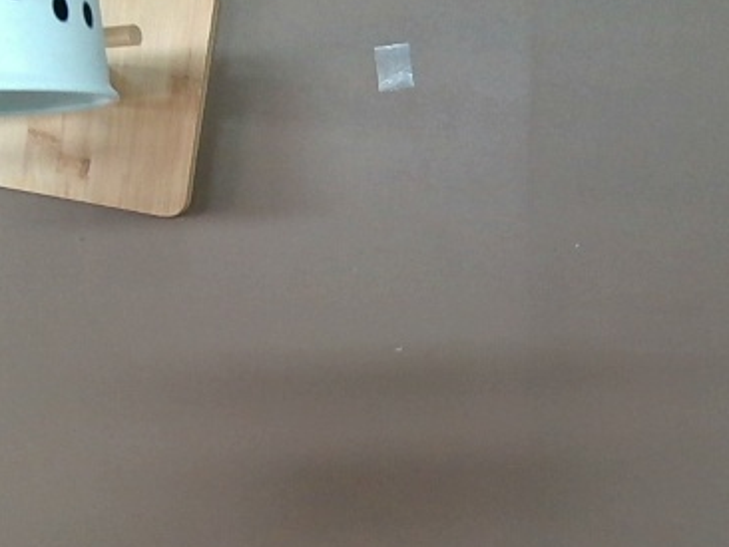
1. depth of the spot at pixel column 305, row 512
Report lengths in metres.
0.562
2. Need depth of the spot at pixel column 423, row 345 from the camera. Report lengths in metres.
0.547
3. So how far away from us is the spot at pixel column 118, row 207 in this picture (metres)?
0.552
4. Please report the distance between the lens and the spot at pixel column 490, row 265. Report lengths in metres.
0.539
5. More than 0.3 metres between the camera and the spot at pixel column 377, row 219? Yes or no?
Yes.
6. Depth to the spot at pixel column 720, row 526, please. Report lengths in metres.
0.542
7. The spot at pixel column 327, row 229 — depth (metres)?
0.545
